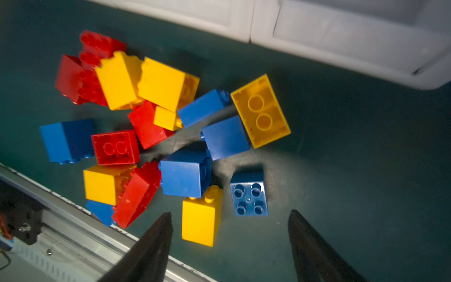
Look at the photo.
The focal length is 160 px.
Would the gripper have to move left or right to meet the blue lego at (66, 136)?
left
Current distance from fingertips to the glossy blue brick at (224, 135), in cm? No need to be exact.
7
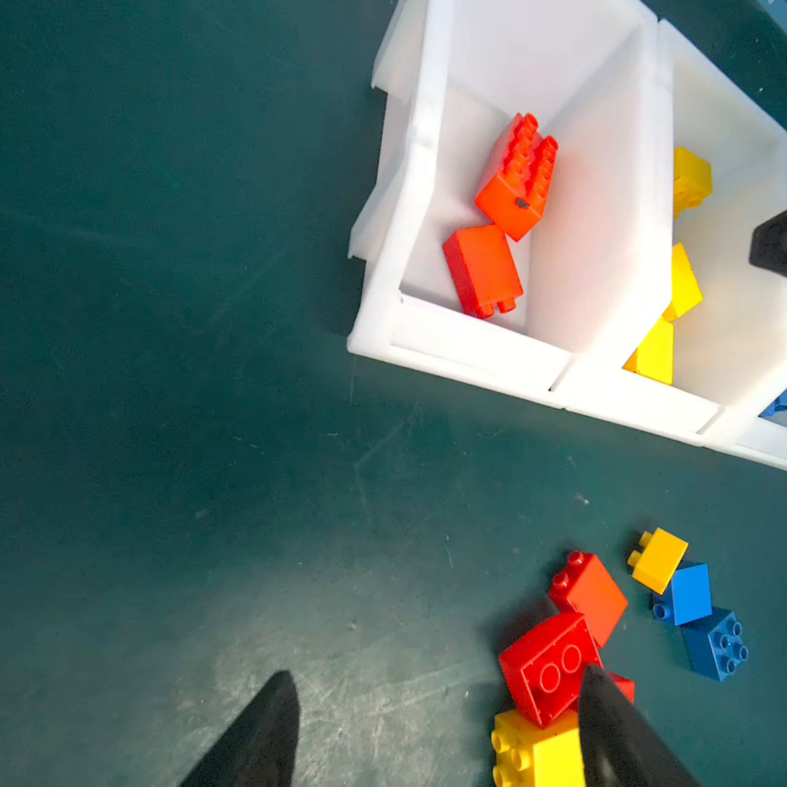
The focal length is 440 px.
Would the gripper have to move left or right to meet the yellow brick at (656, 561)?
right
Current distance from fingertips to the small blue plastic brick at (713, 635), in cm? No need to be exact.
27
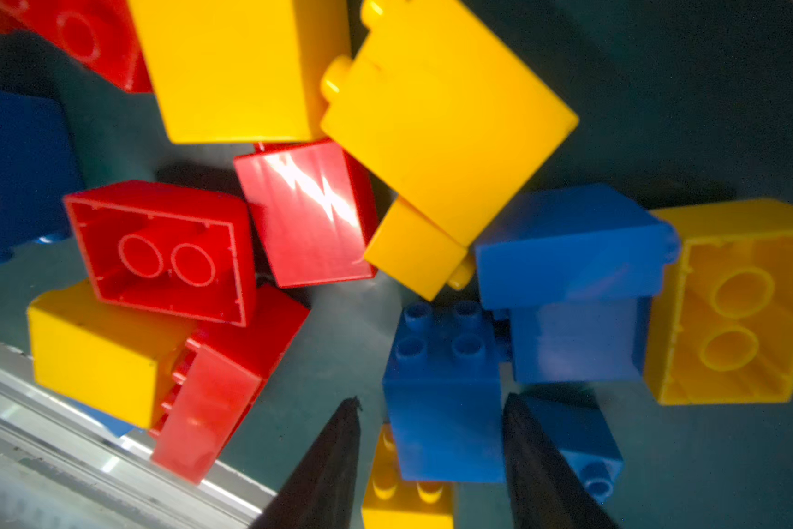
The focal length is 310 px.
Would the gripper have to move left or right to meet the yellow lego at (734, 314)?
right
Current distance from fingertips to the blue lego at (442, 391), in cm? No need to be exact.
2
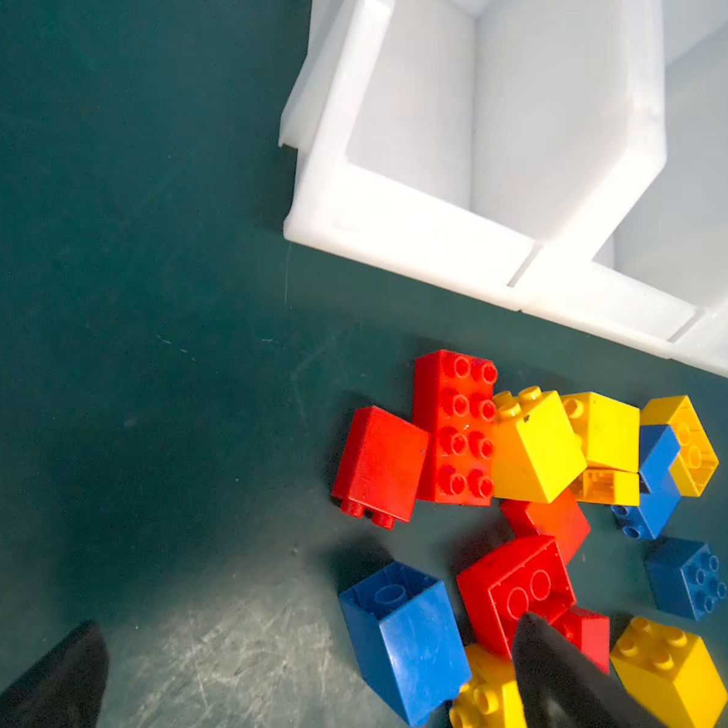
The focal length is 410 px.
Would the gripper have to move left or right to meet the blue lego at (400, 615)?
right
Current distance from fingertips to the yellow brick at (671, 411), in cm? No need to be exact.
27
